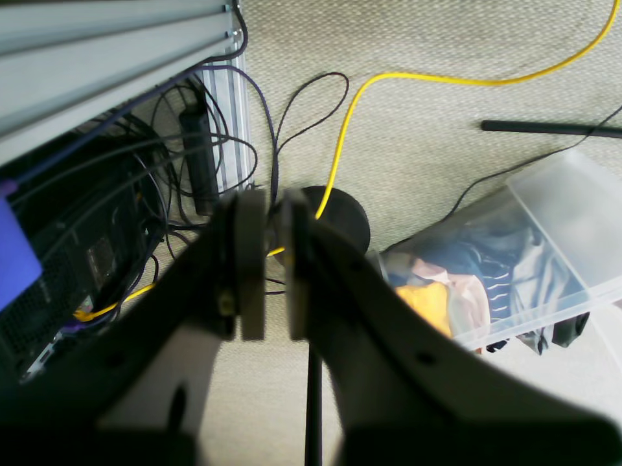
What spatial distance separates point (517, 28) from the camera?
53.8 centimetres

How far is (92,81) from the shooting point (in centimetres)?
20.5

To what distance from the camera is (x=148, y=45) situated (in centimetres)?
26.6

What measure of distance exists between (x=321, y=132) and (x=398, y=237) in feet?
0.915

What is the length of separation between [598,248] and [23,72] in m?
0.622

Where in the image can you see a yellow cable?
(347, 118)

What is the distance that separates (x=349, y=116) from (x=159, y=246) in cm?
48.7

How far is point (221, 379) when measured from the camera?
1.106m

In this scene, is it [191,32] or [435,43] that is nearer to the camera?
[191,32]

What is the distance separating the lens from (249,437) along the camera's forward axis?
132.8cm

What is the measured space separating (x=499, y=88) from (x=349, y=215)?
12.27 inches

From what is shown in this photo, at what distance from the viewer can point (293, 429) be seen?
127.2 centimetres

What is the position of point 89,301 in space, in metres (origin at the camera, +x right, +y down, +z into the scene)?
(-0.352, 0.110, 0.526)

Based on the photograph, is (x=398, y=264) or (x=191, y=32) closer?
(x=191, y=32)

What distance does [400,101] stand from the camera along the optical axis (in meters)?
0.601

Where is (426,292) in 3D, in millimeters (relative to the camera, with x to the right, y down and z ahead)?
(203, 106, 665)

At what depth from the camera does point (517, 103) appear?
59.9 cm

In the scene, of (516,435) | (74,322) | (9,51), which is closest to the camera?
(516,435)
